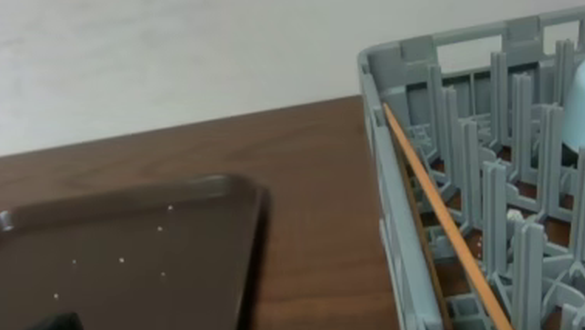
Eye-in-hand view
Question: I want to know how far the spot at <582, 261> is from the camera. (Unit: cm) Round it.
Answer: 29 cm.

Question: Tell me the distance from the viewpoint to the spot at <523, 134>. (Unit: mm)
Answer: 389 mm.

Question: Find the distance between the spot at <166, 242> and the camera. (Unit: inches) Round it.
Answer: 17 in.

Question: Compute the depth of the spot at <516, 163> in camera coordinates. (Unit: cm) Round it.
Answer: 38 cm.

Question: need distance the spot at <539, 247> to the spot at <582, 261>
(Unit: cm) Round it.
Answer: 8 cm.

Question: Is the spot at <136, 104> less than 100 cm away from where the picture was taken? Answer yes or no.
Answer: Yes.

